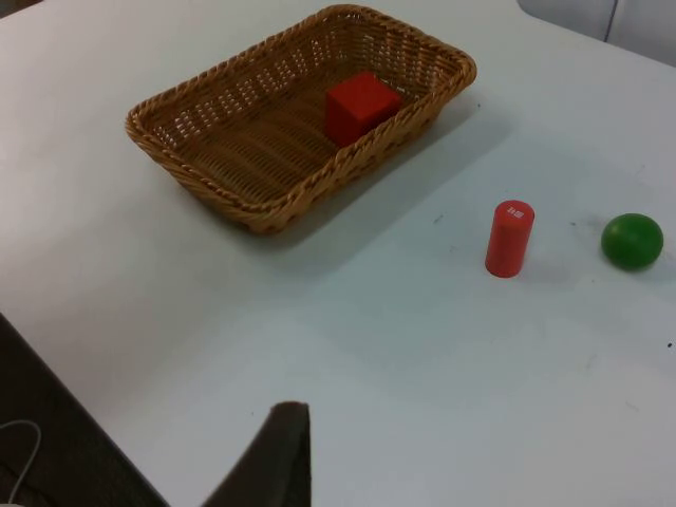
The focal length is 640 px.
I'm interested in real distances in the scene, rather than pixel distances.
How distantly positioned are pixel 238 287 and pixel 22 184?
258 millimetres

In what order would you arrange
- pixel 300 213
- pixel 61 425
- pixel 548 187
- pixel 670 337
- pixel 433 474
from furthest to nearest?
pixel 61 425
pixel 548 187
pixel 300 213
pixel 670 337
pixel 433 474

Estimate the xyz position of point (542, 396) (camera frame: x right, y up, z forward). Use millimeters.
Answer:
(142, -86, 445)

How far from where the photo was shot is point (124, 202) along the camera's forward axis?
1.957 feet

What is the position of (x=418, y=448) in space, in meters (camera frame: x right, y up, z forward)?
(0.054, -0.116, 0.423)

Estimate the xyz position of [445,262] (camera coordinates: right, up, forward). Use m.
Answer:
(0.090, 0.007, 0.532)

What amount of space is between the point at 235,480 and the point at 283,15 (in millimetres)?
816

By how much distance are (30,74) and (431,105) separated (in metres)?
0.476

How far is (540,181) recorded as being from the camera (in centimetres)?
59.6

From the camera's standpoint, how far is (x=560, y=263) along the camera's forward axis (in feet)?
1.729

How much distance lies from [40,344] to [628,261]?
0.455 m

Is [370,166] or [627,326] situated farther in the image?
[370,166]

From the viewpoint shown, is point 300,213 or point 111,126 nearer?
point 300,213

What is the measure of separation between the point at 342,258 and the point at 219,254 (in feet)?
0.347

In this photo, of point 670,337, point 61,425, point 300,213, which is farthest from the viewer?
point 61,425

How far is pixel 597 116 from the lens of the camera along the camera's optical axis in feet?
2.158

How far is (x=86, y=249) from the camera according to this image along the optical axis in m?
0.557

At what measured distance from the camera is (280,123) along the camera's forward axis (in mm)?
650

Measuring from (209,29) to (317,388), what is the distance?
538 millimetres

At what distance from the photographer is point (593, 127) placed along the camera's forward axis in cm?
64.6

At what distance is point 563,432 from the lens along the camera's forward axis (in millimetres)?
427

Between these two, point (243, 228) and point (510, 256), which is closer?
point (510, 256)

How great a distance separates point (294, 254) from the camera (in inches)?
21.45
